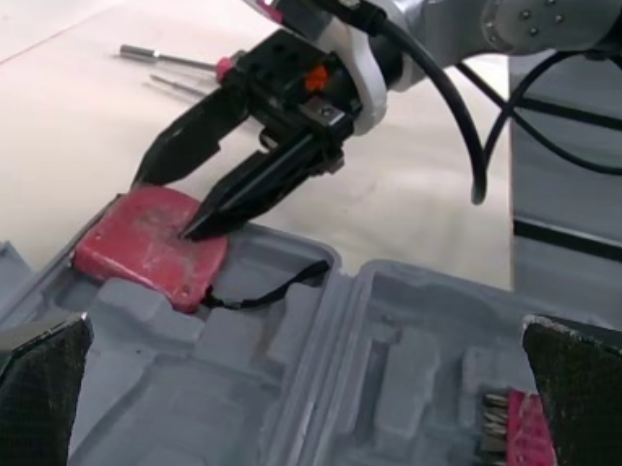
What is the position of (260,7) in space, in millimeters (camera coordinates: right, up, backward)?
(-21, 91, -263)

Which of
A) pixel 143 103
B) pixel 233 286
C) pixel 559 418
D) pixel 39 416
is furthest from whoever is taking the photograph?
pixel 143 103

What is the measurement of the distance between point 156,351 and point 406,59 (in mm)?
180

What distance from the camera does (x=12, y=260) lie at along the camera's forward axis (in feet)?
0.833

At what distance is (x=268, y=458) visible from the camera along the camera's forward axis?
21.0 centimetres

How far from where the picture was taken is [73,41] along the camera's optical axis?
545mm

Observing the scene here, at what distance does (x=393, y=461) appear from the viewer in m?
0.224

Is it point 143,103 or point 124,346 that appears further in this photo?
point 143,103

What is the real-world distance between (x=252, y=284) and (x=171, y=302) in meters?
0.043

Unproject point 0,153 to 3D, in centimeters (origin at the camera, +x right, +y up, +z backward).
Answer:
(-18.8, 4.9, -37.3)

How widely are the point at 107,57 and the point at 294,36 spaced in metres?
0.274

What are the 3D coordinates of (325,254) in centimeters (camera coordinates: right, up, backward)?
(0.6, -1.0, -30.8)

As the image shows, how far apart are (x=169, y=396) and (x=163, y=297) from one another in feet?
0.171

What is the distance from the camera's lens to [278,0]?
26.1cm

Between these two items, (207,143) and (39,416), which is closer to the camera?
(39,416)

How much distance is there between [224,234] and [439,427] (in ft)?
0.432

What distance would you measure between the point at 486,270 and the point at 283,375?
5.95 inches

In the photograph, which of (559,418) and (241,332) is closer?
(559,418)

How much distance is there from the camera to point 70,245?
0.944 feet

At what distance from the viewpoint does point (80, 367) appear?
0.302 ft

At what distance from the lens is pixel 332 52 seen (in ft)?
0.975

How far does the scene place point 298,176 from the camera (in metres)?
0.302

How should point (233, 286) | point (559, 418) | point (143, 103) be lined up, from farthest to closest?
point (143, 103) → point (233, 286) → point (559, 418)
